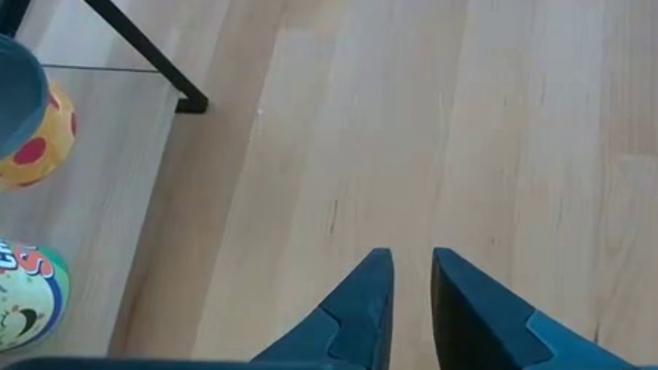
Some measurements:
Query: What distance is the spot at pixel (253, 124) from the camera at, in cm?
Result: 35.3 cm
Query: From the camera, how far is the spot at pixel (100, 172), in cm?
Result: 31.4 cm
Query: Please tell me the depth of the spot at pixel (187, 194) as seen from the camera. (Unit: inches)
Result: 13.6 in
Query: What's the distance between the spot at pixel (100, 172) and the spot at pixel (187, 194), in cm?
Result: 5.7 cm
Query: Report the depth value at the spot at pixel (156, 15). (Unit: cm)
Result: 40.7 cm
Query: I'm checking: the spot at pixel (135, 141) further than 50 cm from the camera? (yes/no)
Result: no
